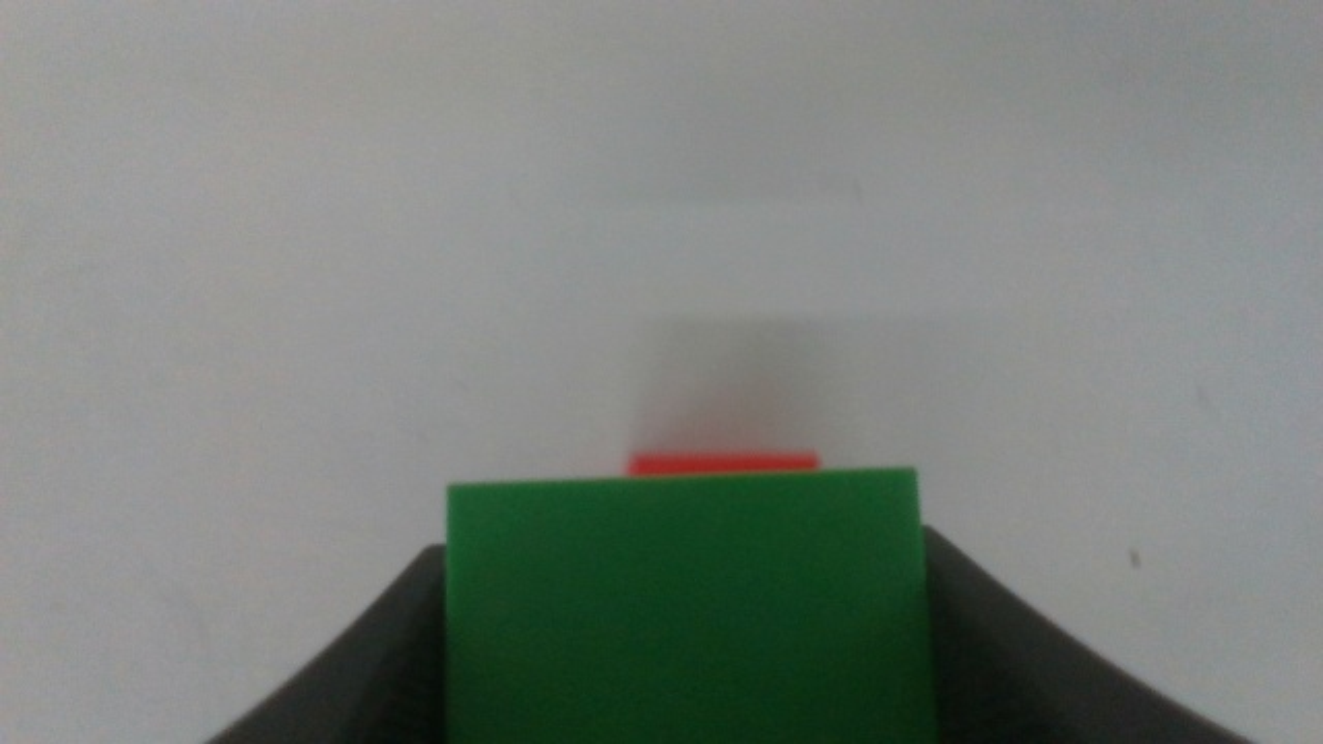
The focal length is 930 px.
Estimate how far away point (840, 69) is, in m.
0.32
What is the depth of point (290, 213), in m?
0.30
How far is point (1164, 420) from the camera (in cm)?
30.4
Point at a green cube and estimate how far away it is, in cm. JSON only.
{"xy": [691, 610], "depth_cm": 10.7}
